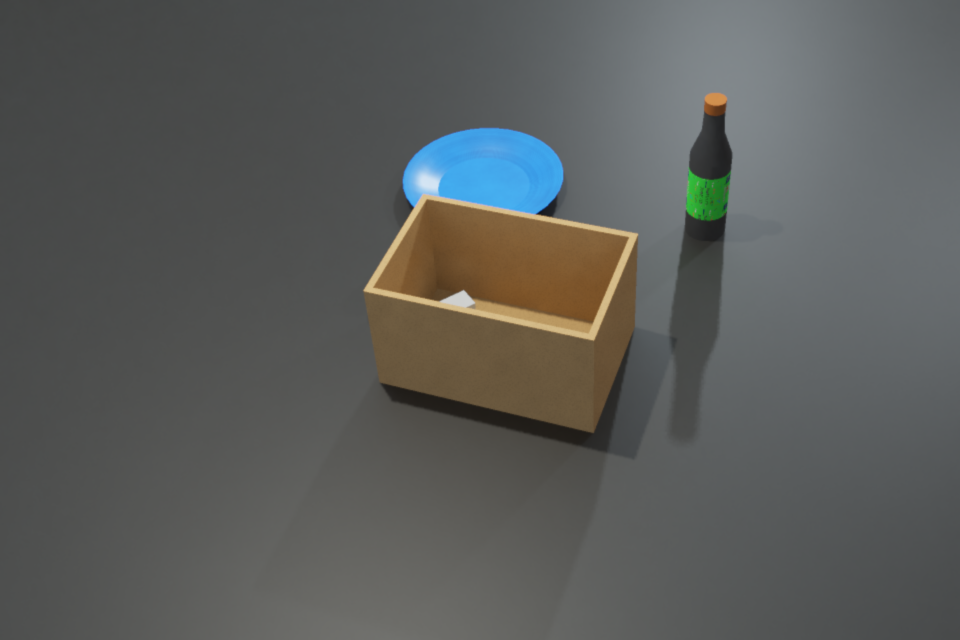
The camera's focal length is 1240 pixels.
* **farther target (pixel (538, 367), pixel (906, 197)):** pixel (906, 197)
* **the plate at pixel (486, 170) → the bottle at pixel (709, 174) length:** 0.4 m
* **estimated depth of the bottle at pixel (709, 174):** 1.8 m
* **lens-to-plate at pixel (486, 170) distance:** 2.0 m
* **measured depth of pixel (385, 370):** 1.7 m
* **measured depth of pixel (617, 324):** 1.6 m
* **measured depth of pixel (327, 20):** 2.3 m
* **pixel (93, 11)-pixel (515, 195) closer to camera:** pixel (515, 195)
